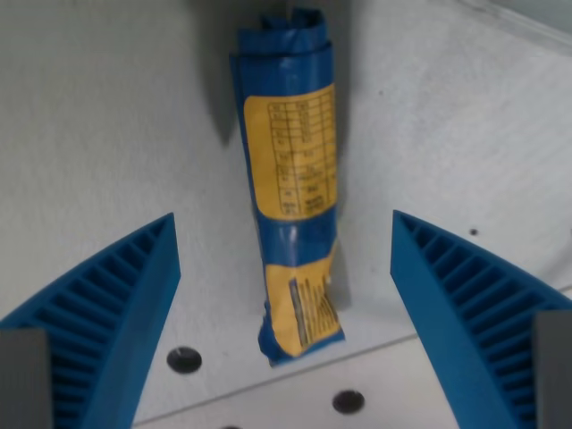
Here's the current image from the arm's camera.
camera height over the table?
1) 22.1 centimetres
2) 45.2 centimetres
1)
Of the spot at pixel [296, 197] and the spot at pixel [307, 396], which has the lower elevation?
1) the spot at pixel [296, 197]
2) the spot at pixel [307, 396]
2)
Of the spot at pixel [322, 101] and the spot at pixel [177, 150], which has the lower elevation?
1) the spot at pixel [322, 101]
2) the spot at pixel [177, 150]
2)
